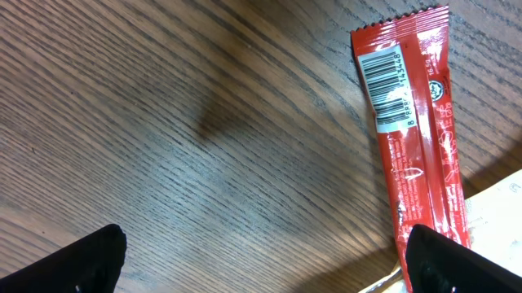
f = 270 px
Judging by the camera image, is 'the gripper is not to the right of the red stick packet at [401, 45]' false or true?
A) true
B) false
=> A
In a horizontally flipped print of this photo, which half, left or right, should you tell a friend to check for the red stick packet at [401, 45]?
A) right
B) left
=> B
